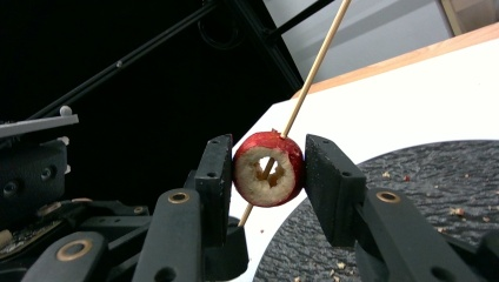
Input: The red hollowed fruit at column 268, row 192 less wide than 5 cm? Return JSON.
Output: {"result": true}
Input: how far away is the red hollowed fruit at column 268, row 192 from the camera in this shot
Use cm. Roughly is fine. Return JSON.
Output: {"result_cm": 10}
